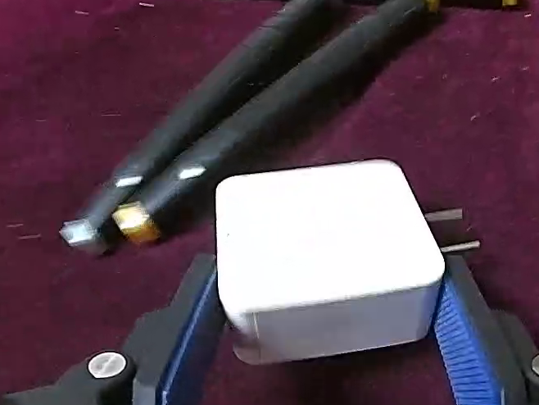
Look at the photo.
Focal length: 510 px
The width across the white charger at (330, 257) works out to 5 cm.
